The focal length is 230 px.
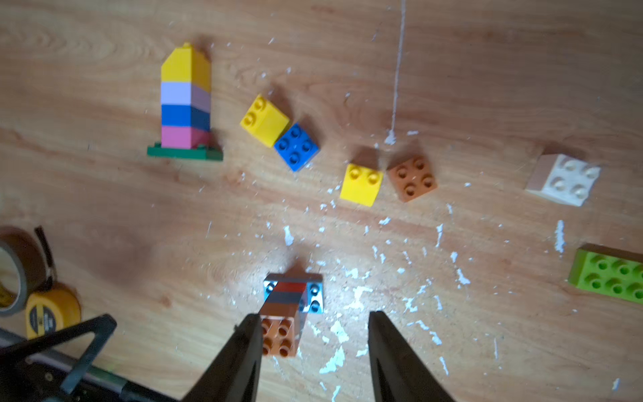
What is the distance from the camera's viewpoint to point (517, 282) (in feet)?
0.703

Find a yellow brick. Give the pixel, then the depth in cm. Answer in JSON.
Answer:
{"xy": [264, 120], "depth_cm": 20.9}

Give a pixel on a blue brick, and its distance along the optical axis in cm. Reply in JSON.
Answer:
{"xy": [296, 147], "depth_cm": 21.4}

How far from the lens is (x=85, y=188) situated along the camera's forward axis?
27.6 cm

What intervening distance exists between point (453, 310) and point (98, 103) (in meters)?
0.445

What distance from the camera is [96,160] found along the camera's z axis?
10.65 inches

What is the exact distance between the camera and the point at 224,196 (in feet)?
0.823

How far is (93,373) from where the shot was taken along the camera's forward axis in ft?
0.959

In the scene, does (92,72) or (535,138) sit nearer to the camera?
(535,138)

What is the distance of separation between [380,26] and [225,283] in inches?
11.68

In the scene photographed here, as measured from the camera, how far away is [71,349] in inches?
11.84

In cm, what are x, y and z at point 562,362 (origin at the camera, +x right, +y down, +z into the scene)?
(23.6, 14.8, 21.4)

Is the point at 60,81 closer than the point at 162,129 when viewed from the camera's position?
No

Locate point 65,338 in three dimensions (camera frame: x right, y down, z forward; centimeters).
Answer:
(-20.8, 11.2, 18.9)

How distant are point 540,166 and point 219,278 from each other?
335 millimetres

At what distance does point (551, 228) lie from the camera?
0.678 feet

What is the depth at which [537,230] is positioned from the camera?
0.683 ft

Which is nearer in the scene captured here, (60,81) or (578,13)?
(578,13)

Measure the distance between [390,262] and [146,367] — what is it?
0.328 meters

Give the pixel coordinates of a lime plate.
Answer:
(608, 275)
